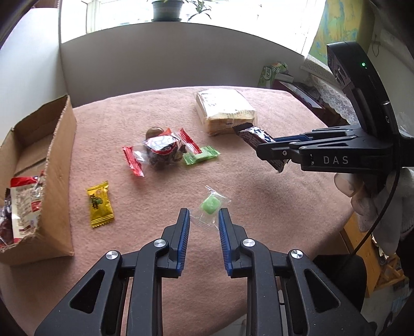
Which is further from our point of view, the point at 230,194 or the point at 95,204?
the point at 230,194

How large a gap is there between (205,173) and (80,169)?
0.17 m

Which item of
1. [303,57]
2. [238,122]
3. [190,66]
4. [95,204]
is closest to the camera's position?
[95,204]

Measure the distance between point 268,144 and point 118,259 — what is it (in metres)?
0.16

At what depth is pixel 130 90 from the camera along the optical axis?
0.64m

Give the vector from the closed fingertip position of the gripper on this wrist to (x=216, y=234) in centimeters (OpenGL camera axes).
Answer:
(1.2, -2.6, -1.3)

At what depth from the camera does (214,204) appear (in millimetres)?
123

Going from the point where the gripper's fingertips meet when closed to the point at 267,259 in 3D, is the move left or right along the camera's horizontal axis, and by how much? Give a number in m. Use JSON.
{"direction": "right", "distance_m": 0.030}

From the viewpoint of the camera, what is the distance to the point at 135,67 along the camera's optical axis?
22.08 inches

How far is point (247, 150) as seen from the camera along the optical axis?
0.23m

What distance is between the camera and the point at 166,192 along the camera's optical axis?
16.5cm

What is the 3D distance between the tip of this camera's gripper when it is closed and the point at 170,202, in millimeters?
44

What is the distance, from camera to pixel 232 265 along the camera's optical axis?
6.5cm

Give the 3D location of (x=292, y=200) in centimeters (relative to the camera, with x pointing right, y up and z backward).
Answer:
(11.4, -3.8, -18.0)

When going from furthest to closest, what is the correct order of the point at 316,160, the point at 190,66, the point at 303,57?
the point at 303,57
the point at 190,66
the point at 316,160

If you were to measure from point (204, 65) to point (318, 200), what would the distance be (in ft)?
2.58

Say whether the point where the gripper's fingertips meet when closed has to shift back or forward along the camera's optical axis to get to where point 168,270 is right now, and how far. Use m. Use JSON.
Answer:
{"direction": "back", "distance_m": 0.068}

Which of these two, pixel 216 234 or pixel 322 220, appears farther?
pixel 322 220

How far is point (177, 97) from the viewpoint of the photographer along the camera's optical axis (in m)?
0.31

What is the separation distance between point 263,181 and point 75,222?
9.03 inches

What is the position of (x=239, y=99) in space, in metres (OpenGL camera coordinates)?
(0.061, 0.126, -0.253)

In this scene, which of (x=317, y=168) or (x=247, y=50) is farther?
(x=247, y=50)

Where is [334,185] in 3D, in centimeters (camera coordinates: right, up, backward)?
(23.0, -2.5, -20.9)

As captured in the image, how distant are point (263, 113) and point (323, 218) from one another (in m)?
0.25

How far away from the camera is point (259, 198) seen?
176 mm

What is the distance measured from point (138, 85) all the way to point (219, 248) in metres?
0.77

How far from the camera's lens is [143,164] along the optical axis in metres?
0.18
